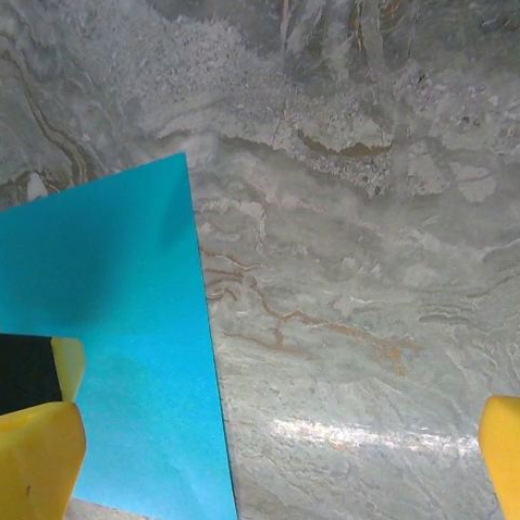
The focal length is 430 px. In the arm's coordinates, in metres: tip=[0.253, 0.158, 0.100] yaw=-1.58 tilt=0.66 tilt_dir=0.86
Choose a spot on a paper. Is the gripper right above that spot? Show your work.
Paper: pixel (96, 261)
Going straight down, the gripper lands at: (391, 340)
Gap right in the picture ≈ -0.172 m
Gap up in the picture ≈ 0.030 m
Picture right, in the arm's axes = (cos(yaw), sin(yaw)) = (cos(-1.58), sin(-1.58)) = (-0.009, -1.000)
Picture up, in the arm's axes = (-sin(yaw), cos(yaw)) = (1.000, -0.009)
Move = gap right * picture right + gap up * picture up = -0.172 * (-0.009, -1.000) + 0.030 * (1.000, -0.009) = (0.032, 0.172) m
Goal = tip + move = (0.253, 0.158) + (0.032, 0.172) = (0.285, 0.330) m
Distance to move = sqrt(0.032^2 + 0.172^2) = 0.175 m
Lined up (within 0.02 m)? 0.175 >= 0.02, so no
